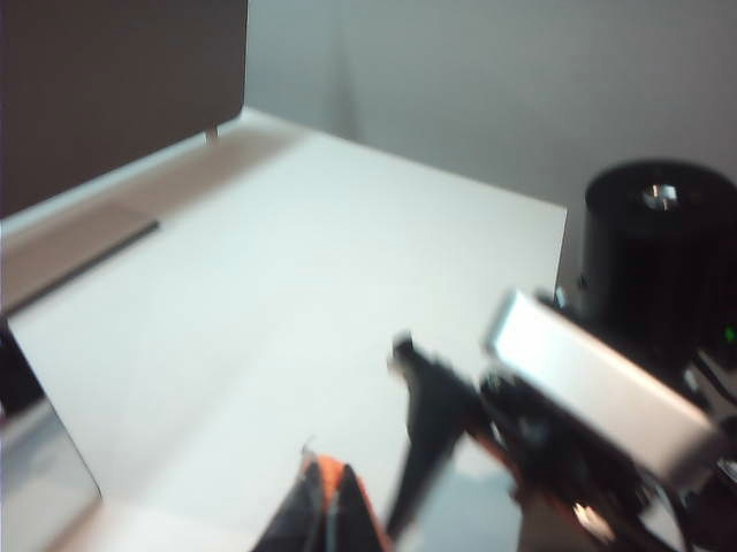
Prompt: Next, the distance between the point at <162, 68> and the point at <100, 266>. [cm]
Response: 36 cm

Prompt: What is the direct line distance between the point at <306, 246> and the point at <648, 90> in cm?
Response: 76 cm

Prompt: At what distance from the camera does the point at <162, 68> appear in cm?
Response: 84 cm

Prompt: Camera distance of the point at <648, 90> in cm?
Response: 104 cm

